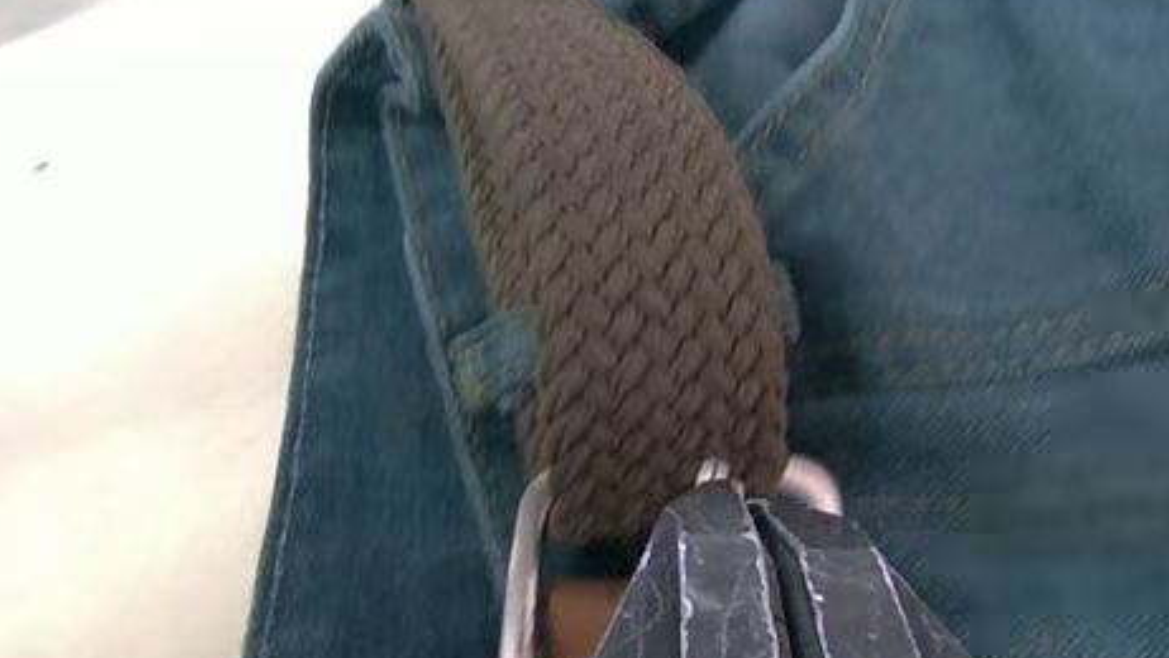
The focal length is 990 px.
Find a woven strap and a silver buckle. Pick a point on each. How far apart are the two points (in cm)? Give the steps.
Woven strap: pixel (608, 259), depth ≈ 11.2 cm
Silver buckle: pixel (525, 654), depth ≈ 10.5 cm
Offset in the image plane ≈ 4.4 cm
Depth offset = 11.2 − 10.5 = 0.7 cm
Straight-line distance = √(offset in the image plane² + depth offset²) = √(4.4² + 0.7²) = 4.5 cm
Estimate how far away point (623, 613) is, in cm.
7.1
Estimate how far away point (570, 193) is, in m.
0.12
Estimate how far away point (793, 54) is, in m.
0.19
